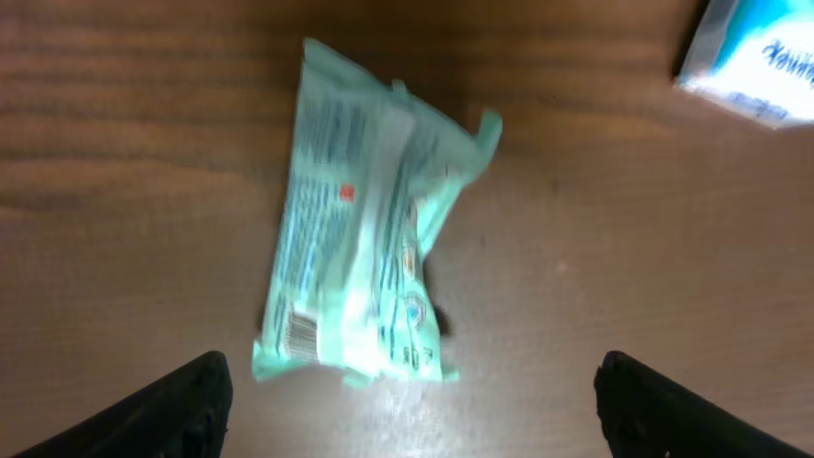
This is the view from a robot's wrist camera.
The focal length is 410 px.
Q: If the wrist camera were remounted upside down, on which side of the gripper would the teal tissue pack at (747, 69) show up in its photos, left or right?
A: Left
Q: If the teal tissue pack at (747, 69) rolls and bumps the green packet at (386, 159), does the green packet at (386, 159) get pushed left or right as the camera sees it?
A: Left
